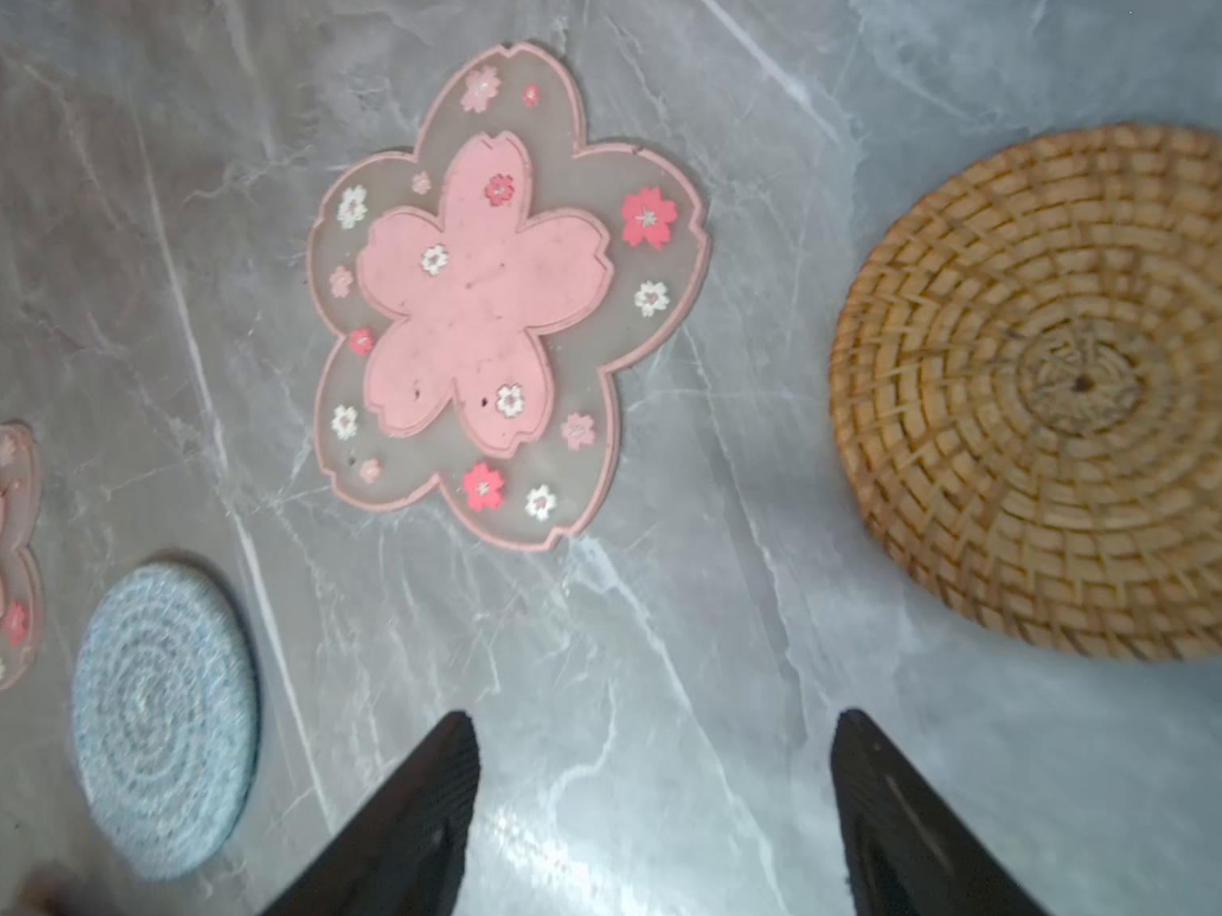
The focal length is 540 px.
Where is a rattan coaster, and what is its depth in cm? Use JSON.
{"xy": [1138, 362], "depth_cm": 11.2}
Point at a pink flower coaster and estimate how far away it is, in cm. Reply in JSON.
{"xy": [507, 253], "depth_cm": 17.5}
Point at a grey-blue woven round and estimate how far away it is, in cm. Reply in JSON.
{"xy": [165, 687], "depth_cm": 20.8}
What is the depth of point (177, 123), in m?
0.245
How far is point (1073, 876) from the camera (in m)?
0.114
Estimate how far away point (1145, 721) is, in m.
0.112
